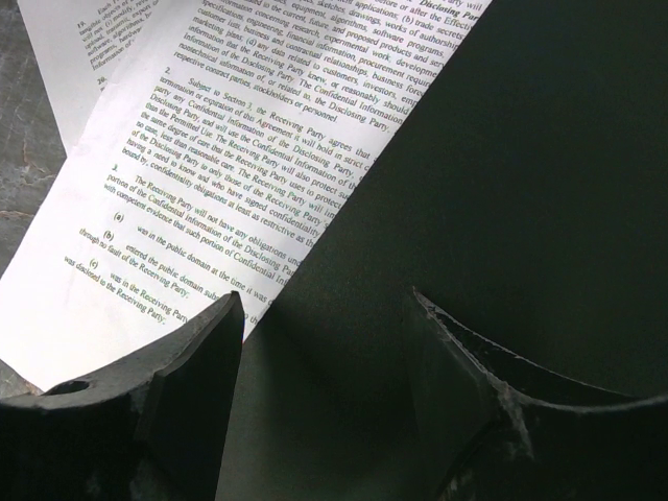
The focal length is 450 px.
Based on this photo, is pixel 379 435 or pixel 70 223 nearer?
pixel 379 435

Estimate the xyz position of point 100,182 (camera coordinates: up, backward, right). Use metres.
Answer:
(0.029, -0.190, -0.099)

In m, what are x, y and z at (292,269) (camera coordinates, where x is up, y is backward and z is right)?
(-0.007, -0.164, -0.015)

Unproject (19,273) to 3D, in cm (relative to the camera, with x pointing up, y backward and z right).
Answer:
(-1.0, -19.0, -13.5)

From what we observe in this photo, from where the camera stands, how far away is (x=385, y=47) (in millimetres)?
173

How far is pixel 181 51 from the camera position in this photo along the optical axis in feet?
0.64

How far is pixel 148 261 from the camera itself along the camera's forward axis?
0.18 meters

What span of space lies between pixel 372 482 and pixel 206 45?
18.2 cm

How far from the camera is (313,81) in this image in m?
0.18

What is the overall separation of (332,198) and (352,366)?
60mm

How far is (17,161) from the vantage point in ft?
0.66

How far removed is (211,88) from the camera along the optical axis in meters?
0.19

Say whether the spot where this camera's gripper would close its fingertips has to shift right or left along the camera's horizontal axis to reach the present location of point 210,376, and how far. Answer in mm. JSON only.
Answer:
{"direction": "left", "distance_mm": 25}

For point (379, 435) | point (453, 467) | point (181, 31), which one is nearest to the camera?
point (453, 467)

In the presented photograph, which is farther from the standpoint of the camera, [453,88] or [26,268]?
[26,268]

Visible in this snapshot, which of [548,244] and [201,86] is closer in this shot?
[548,244]

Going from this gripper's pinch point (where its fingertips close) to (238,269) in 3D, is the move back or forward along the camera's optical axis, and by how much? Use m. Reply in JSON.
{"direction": "forward", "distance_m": 0.019}

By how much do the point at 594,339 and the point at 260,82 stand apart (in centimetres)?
15.2

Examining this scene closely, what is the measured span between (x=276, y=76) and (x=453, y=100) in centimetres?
7.0

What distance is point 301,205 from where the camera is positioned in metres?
0.17

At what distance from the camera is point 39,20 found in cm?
21.6

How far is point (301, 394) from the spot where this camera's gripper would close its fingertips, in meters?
0.03

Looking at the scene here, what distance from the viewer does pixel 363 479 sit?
0.15m

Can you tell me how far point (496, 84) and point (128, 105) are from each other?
15.1 cm

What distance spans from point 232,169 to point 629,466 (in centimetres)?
15.9

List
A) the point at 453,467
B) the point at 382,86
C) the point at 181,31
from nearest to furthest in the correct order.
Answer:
the point at 453,467 < the point at 382,86 < the point at 181,31

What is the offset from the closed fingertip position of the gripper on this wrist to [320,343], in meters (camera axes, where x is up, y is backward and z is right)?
(-0.015, -0.008, 0.000)
